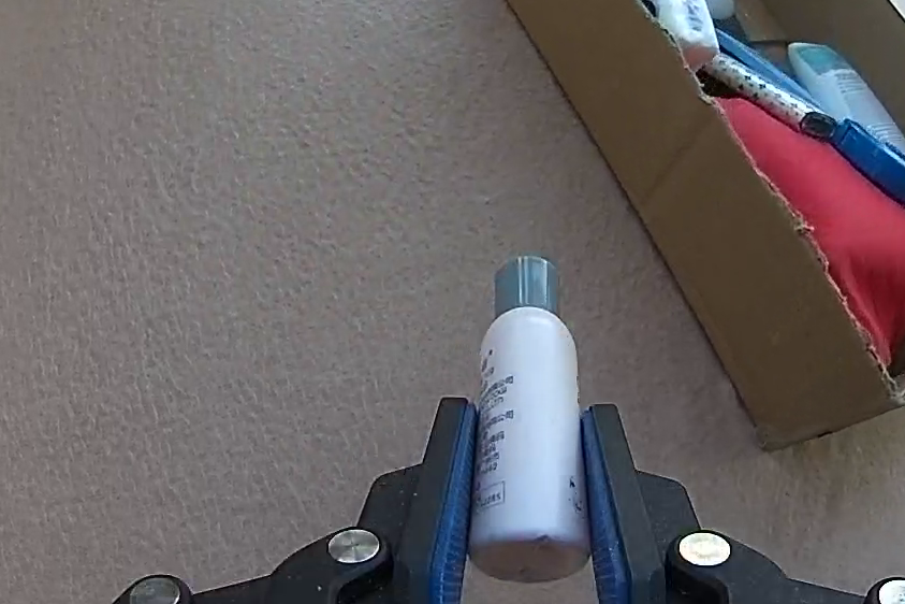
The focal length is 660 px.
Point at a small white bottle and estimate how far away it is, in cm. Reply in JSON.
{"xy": [528, 446], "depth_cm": 10.4}
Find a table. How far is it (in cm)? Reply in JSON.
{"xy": [95, 157], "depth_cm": 18.5}
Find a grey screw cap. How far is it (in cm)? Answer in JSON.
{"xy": [526, 281], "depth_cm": 14.2}
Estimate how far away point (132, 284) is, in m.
0.173
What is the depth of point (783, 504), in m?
0.211
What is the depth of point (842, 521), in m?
0.214
